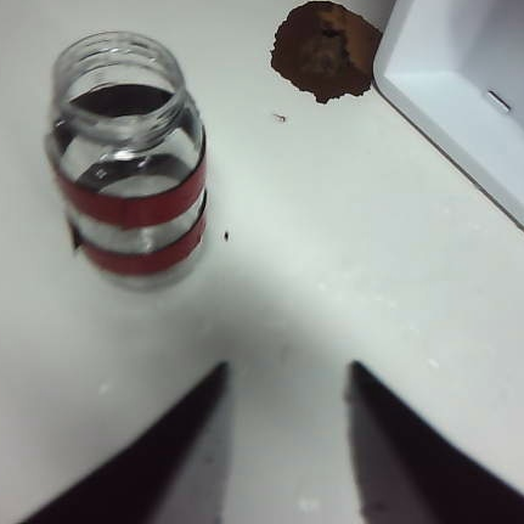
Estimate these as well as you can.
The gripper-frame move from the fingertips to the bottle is 49mm left, 5mm up and 124mm forward.
